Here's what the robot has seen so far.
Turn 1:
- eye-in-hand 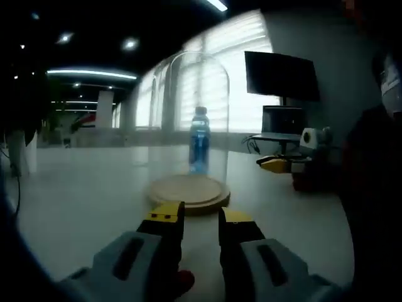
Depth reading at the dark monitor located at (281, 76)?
Roughly 81.8cm
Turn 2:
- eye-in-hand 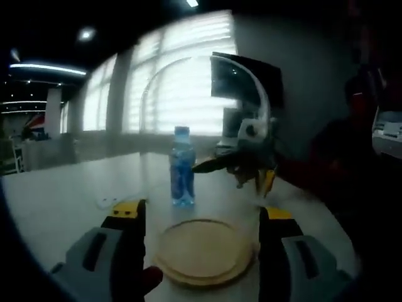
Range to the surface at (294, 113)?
Roughly 104.6cm
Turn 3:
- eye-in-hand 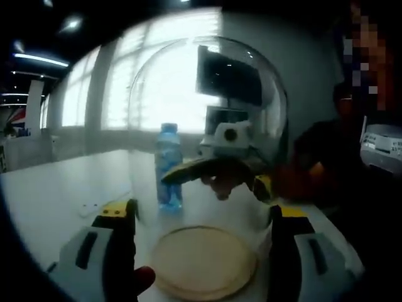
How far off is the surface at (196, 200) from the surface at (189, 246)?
Roughly 20.5cm
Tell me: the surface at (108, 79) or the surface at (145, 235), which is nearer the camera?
The surface at (145, 235)
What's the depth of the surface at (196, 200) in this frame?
Roughly 37.9cm
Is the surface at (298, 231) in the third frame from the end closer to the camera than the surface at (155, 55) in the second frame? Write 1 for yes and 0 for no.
1
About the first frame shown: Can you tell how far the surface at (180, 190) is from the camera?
Roughly 25.6cm
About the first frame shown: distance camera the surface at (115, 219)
Roughly 14.6cm
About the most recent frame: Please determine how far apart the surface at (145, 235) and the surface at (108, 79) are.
Roughly 237.6cm
